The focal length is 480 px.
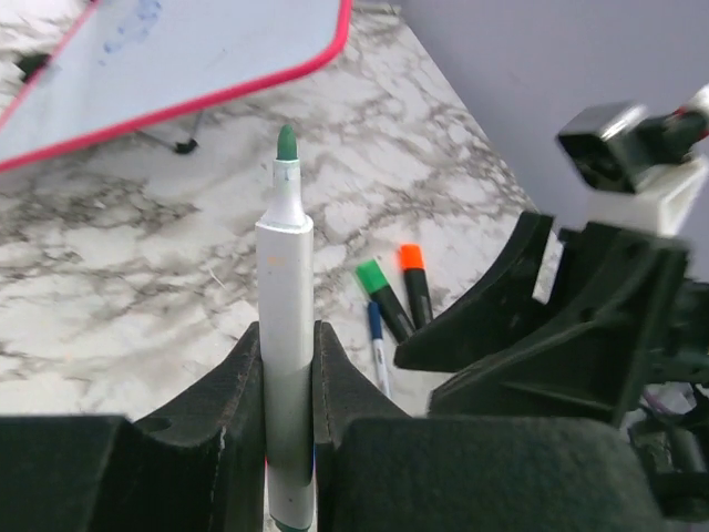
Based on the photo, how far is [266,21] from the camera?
0.30m

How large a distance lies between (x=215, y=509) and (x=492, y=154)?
82.3 centimetres

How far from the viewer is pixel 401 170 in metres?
0.66

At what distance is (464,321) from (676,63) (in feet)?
1.98

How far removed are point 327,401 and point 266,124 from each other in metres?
0.53

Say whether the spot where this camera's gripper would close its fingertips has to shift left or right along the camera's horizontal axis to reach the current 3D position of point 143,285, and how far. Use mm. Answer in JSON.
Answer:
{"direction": "left", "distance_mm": 160}

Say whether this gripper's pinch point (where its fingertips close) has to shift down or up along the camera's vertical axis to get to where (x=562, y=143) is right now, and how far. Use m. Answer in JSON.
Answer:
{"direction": "up", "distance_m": 0.086}

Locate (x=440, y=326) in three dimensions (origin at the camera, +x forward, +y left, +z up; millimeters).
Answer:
(276, -48, -34)

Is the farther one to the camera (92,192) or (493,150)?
(493,150)

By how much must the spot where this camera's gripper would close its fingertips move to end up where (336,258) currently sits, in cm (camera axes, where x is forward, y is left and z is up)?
(37.4, 0.1, 2.8)

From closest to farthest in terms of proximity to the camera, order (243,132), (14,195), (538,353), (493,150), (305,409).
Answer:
1. (305,409)
2. (538,353)
3. (14,195)
4. (243,132)
5. (493,150)

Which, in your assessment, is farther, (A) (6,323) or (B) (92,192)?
(B) (92,192)

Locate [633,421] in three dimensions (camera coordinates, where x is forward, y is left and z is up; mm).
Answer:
(484, -270, -151)

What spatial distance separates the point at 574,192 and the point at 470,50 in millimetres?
306

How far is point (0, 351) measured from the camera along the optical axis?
0.31m

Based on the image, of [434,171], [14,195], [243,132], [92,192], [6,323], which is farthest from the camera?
[434,171]

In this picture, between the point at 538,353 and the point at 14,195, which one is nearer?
the point at 538,353

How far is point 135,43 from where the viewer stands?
0.37 metres

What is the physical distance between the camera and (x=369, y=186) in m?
0.61

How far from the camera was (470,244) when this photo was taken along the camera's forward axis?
2.168 ft

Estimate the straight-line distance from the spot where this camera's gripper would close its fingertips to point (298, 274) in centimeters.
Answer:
5.1

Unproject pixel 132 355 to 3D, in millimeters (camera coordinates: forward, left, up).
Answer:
(361, 174, -70)

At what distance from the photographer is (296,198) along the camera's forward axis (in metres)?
0.10

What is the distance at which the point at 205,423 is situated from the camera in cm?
7.2

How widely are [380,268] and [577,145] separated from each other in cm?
29.1

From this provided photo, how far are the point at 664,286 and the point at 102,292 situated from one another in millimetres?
371

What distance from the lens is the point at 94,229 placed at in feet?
1.29
